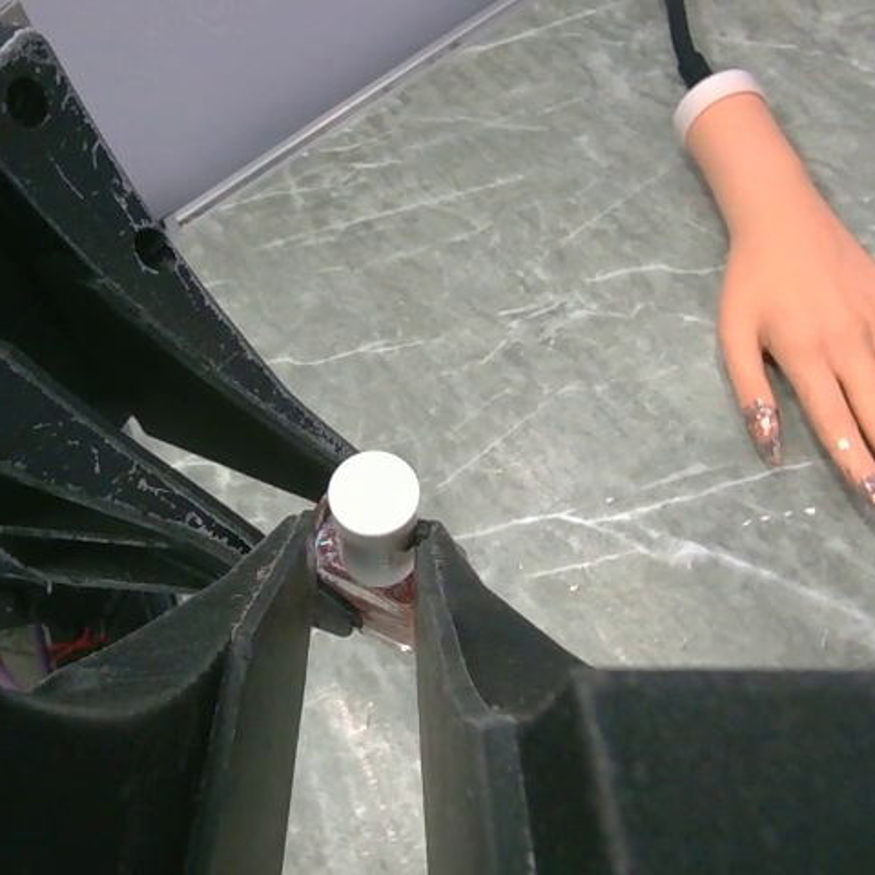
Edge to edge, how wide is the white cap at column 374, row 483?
About 14 mm.
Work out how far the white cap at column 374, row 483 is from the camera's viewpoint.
Estimated at 135 mm.
